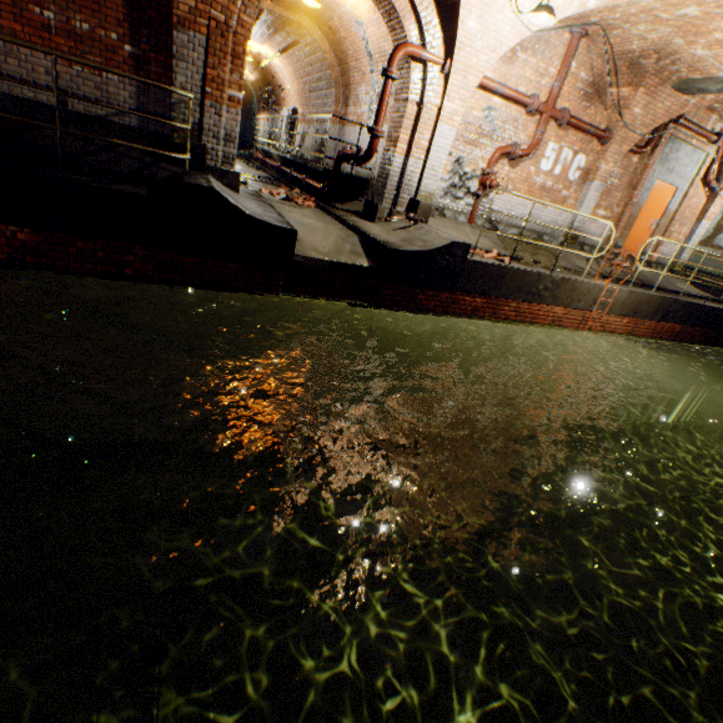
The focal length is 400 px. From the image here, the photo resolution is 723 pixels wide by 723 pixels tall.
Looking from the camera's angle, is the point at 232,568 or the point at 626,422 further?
the point at 626,422

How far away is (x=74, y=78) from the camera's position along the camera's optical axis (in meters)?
6.21

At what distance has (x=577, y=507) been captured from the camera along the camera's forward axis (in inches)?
393

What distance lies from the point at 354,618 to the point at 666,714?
5.15 metres

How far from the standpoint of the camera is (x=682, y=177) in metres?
11.7

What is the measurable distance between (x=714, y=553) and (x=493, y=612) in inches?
292

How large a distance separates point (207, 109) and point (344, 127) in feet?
24.2

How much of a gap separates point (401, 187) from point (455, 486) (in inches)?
270

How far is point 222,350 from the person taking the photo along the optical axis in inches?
272

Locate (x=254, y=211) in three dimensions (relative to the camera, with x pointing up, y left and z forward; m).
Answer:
(2.42, 1.74, 6.44)

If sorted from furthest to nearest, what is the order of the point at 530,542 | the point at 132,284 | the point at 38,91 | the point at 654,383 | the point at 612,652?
1. the point at 654,383
2. the point at 530,542
3. the point at 612,652
4. the point at 38,91
5. the point at 132,284

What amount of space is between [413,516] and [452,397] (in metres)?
2.89

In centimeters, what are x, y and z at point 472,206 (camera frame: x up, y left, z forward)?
(378, -270, 969)

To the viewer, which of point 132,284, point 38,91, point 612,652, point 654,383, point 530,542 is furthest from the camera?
point 654,383

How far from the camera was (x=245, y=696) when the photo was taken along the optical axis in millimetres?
5221

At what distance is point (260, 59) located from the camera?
65.0 feet

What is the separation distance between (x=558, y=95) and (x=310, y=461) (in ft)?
32.9

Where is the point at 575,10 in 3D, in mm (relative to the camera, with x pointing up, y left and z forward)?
(6328, -3842, 7137)

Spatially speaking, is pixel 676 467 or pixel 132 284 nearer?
pixel 132 284

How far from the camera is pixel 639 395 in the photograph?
12711 millimetres

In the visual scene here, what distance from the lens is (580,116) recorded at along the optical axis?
9650 mm

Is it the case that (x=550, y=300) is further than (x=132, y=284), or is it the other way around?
(x=550, y=300)

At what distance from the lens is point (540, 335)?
964 cm
